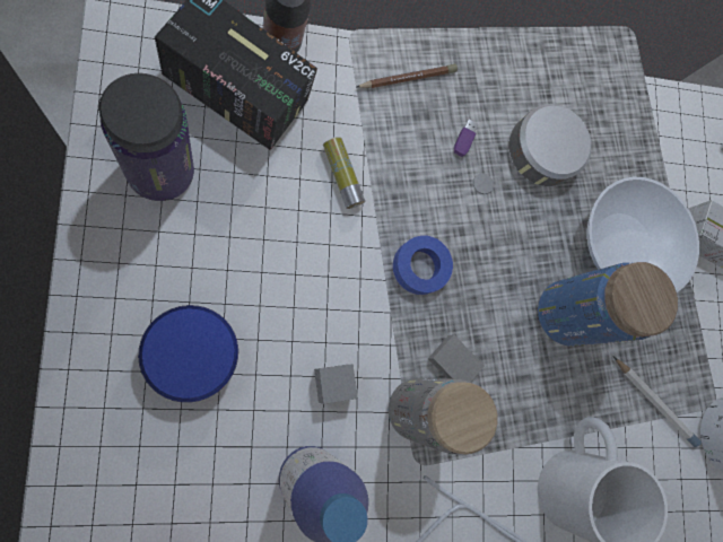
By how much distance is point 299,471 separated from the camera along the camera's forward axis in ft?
1.530

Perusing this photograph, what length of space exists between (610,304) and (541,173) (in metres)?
0.177

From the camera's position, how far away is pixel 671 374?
0.661 m

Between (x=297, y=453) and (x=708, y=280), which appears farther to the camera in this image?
(x=708, y=280)

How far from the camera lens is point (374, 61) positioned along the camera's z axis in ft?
2.115

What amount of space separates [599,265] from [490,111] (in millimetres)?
207

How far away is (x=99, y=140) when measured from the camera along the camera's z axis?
0.567 meters

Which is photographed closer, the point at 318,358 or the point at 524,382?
the point at 318,358

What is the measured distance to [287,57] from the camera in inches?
21.54

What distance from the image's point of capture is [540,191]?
66.3 cm

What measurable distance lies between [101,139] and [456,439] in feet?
1.392

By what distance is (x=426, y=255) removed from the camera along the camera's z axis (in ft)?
2.035

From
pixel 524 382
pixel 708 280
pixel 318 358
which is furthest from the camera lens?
pixel 708 280

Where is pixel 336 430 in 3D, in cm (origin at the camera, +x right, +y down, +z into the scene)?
(-2.4, 15.3, 57.0)

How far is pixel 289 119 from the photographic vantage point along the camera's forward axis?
588 mm

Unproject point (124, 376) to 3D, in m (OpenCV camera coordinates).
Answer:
(-0.213, 0.095, 0.537)

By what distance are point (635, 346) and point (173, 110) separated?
0.531 m
